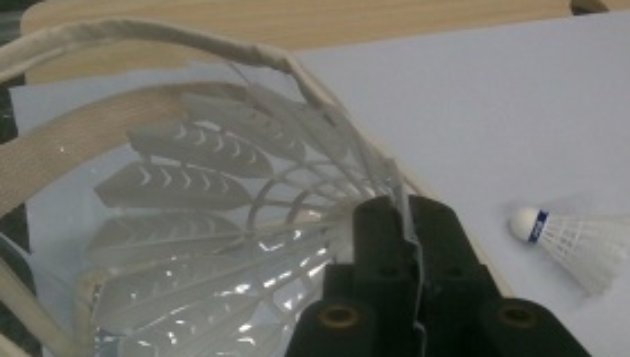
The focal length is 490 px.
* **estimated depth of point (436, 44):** 44.3cm
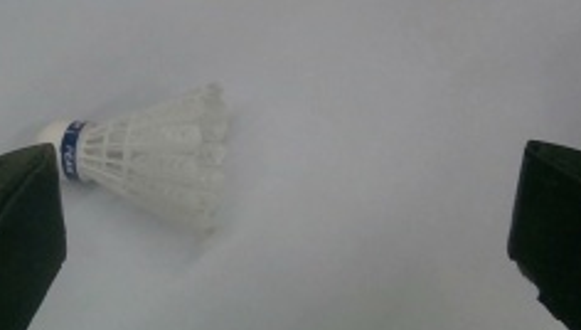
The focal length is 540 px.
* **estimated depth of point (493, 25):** 33.1cm
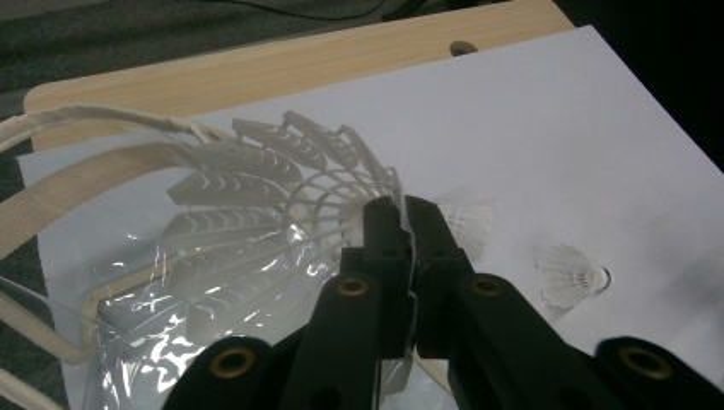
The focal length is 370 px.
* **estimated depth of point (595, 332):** 39.1cm
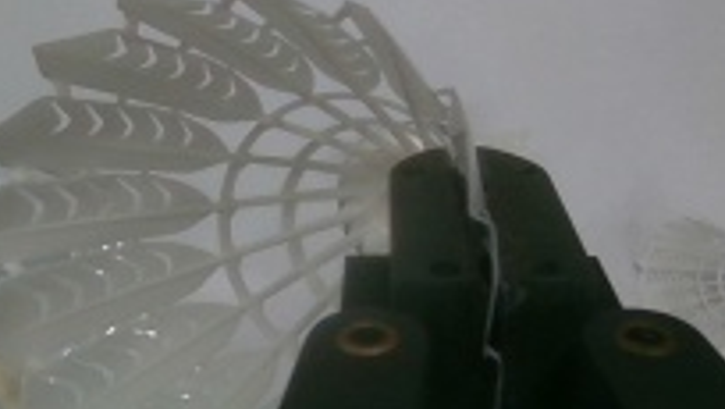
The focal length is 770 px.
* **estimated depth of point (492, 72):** 41.0cm
